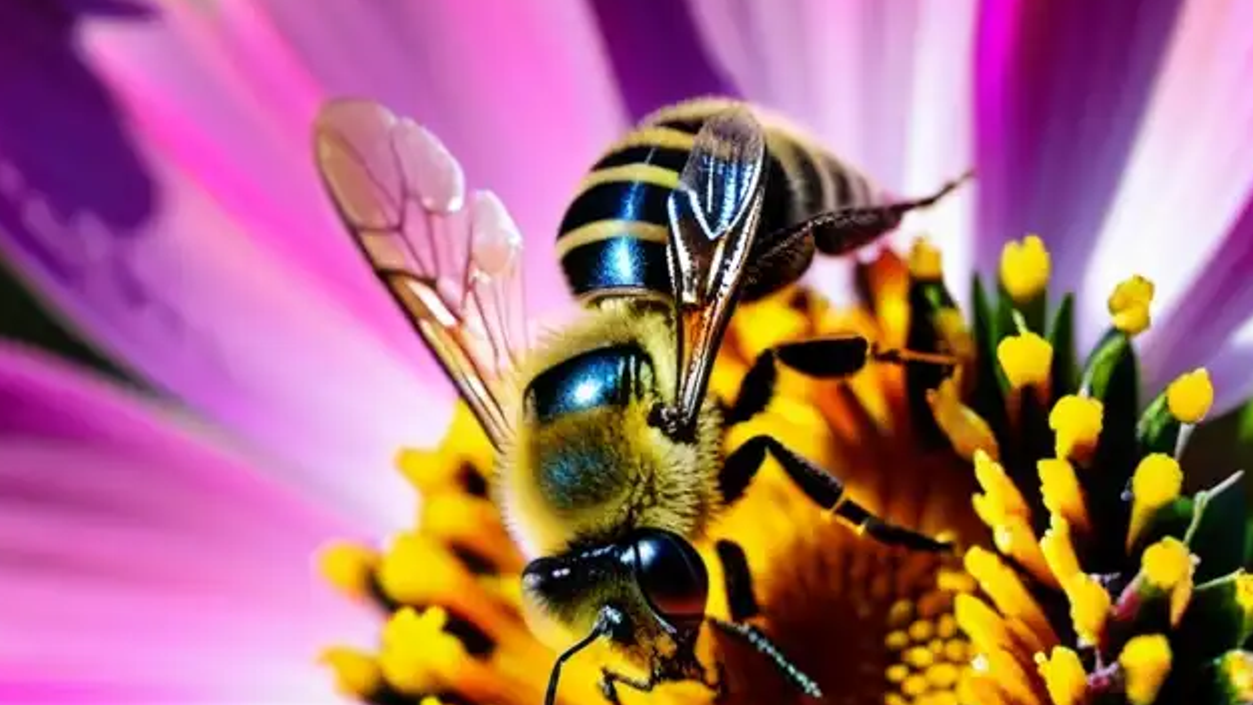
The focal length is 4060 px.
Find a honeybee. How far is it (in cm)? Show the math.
Position in the image: (623, 357)
Endpoints: (427, 129), (721, 683)
Size in pixels = sqrt((721 - 427)^2 + (683 - 129)^2) = 627 px
Actual size ≈ 1.2 cm
Distance = focal length * actual size / size in pixels = 4060 * 1.2 / 627 = 7.8 cm
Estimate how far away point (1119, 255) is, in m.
0.083
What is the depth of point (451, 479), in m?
0.087
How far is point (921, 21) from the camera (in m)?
0.086
